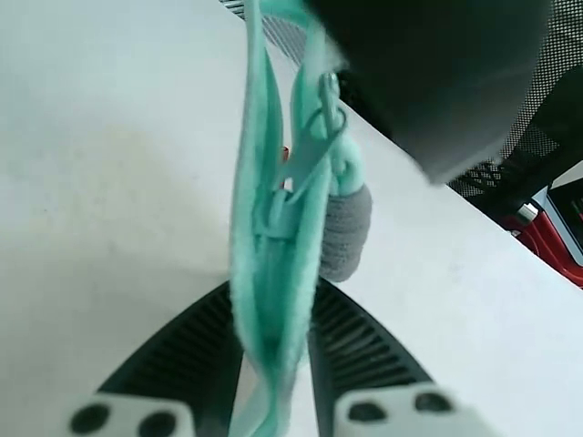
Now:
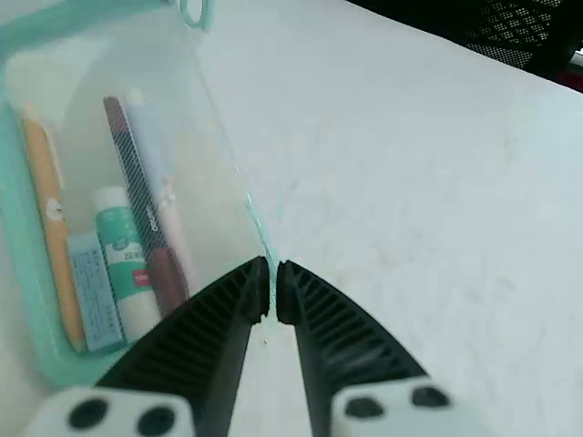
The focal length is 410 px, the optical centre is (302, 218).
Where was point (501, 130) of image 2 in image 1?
[461, 248]
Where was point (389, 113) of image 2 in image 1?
[375, 205]
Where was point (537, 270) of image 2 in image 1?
[462, 377]
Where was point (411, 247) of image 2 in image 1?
hidden
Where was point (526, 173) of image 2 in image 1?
[473, 290]
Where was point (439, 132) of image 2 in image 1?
[412, 234]
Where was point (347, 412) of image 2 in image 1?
on the gripper
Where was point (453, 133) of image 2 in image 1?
[423, 238]
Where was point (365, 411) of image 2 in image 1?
on the gripper
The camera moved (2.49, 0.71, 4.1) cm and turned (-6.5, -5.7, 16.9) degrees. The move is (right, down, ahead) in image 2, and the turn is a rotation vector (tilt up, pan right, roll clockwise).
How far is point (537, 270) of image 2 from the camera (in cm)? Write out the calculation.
In image 1: (462, 377)
Lens distortion: small
Corrected for the turn = (462, 377) rotated by (6.5, 5.7, -16.9) degrees = (539, 273)
Shift in y = 273 - 270 = 3 px, too small to triangulate
Estimated depth ~ 29.6 cm
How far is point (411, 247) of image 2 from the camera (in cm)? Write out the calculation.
In image 1: hidden, so can't triangulate
Estimated depth ~ 29.1 cm
